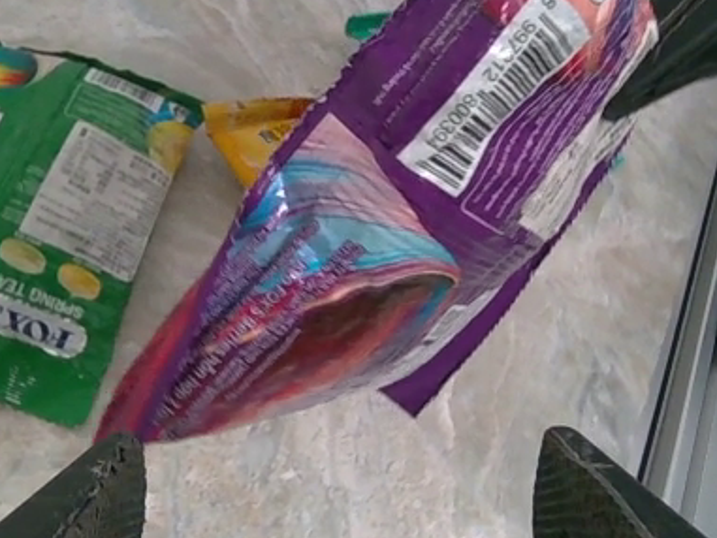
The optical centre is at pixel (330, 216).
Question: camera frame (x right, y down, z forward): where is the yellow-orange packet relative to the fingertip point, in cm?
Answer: (-4.3, -7.6, 26.9)

